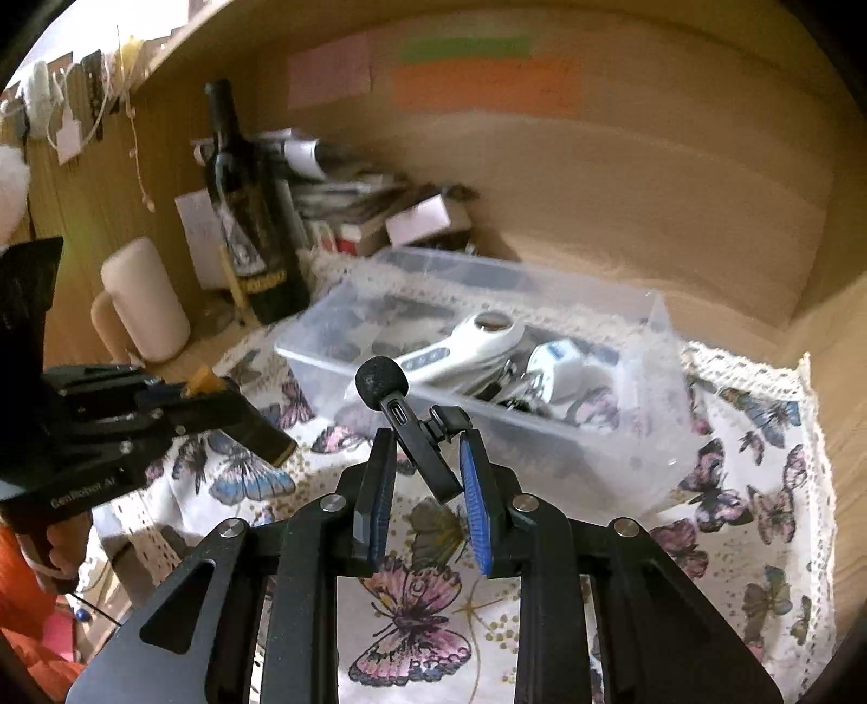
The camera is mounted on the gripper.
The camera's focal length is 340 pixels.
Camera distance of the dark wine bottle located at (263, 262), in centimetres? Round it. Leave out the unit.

31

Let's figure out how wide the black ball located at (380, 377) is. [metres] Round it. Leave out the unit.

0.02

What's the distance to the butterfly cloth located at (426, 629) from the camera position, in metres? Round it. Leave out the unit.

0.14

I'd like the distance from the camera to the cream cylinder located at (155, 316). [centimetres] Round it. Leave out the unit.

31

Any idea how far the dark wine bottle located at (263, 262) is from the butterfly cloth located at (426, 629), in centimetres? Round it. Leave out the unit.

35

